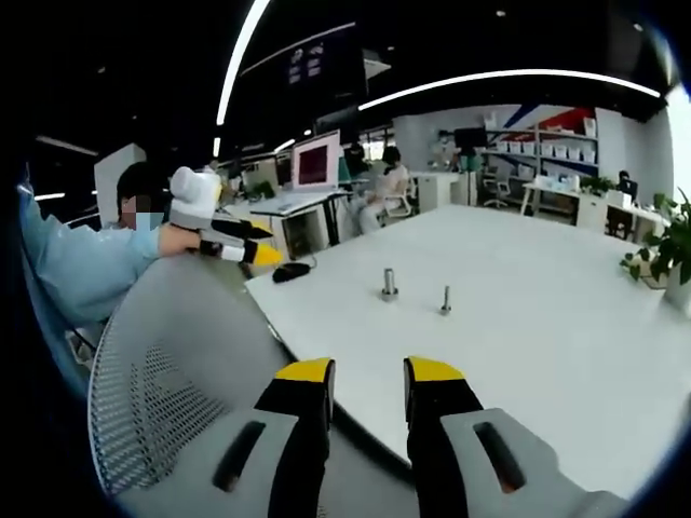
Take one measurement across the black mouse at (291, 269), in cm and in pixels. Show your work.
Physical size: about 10.8 cm
Edge pixels: (272, 277), (308, 264)
Size in pixels = sqrt((308 - 272)^2 + (277 - 264)^2) = 38 px
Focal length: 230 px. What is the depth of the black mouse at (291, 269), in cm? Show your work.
Distance = focal length * physical size / size in pixels = 230 * 10.8 / 38 = 65.4 cm
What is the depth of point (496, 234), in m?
0.755
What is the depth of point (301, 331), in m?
0.396
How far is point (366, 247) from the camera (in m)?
0.768
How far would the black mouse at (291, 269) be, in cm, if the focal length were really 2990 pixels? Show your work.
Distance = focal length * physical size / size in pixels = 2990 * 10.8 / 38 = 849.8 cm
